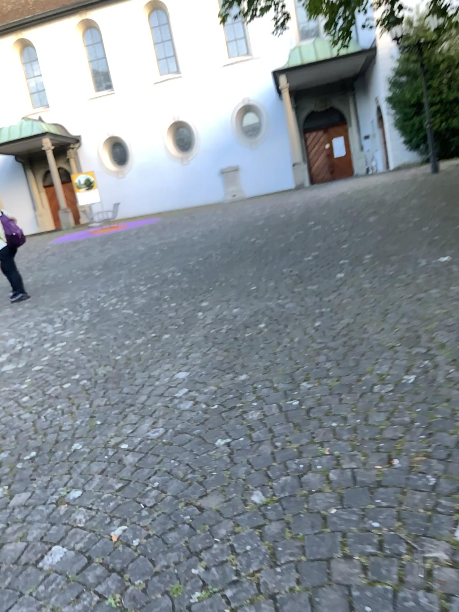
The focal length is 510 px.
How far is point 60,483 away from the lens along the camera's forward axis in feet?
7.78

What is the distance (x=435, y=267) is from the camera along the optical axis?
14.6 feet

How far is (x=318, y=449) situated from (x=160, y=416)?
0.99 metres

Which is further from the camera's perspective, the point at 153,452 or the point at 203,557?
the point at 153,452

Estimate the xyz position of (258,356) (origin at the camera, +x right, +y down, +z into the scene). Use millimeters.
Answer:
(194, 370, 3340)

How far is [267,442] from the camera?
2.30 metres

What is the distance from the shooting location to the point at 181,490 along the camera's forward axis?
2.10 m

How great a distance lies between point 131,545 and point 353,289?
3042 mm

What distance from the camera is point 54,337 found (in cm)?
495

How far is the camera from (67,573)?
1787 mm

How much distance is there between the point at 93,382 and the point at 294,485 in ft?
6.43

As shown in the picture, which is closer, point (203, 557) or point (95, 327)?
point (203, 557)

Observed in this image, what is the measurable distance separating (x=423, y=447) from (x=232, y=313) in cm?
258

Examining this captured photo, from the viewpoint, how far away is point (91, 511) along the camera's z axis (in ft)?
6.90

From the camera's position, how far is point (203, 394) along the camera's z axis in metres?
2.95

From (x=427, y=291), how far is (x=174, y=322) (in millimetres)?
2088

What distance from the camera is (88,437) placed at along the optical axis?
275 centimetres

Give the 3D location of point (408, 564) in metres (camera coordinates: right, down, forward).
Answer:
(0.53, 0.77, 1.50)

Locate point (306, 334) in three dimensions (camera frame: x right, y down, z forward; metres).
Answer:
(0.53, 0.24, 3.54)

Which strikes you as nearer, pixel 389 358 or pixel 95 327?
pixel 389 358

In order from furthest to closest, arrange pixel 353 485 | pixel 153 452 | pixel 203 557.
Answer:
pixel 153 452, pixel 353 485, pixel 203 557

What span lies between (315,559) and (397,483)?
0.45m

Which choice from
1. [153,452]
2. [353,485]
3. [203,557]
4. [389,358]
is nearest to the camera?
[203,557]
